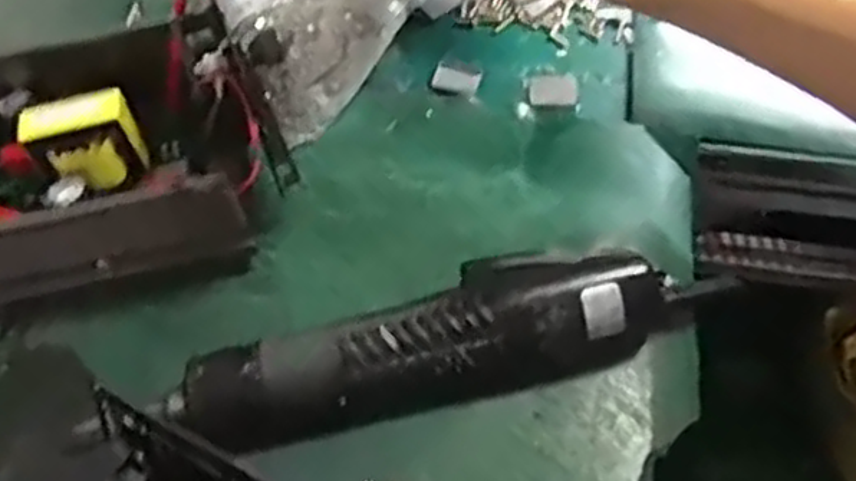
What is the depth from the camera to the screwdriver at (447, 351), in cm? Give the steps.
Opposite edges: (160, 416), (730, 278)
Actual size across the line of sight: about 24.6 cm
Apparent size = sqrt((730 - 160)^2 + (416 - 278)^2) = 586 px
Focal length: about 950 px
Distance from the camera = focal length * actual size / apparent size = 950 * 24.6 / 586 = 39.9 cm
